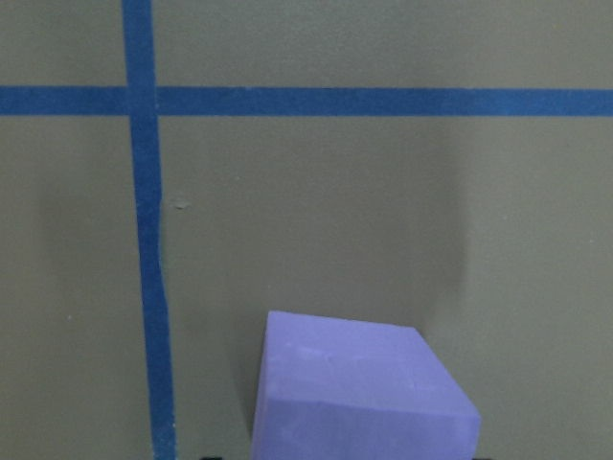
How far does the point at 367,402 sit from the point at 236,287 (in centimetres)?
7.2

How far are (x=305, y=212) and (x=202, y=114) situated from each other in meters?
0.051

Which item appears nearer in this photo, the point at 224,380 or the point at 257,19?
the point at 257,19

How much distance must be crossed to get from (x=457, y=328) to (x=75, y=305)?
0.152 meters

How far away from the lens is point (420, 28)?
157mm

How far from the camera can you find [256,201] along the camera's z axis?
0.544ft

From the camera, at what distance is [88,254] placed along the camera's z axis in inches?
6.52

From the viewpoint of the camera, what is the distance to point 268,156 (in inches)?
6.41

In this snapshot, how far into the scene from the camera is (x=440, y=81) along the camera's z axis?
0.530ft

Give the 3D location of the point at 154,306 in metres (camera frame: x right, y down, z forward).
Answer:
(-0.059, 0.030, 0.171)

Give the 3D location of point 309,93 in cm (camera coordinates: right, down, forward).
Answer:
(0.1, -4.9, 15.9)

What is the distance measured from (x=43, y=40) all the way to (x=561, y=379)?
0.241 metres

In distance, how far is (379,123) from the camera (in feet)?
0.535

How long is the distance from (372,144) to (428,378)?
0.083 m

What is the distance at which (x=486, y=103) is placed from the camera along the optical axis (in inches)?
6.46

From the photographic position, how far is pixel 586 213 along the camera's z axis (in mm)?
175

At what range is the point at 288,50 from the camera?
0.512 ft

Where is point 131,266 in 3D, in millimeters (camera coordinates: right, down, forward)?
(-66, 15, 168)
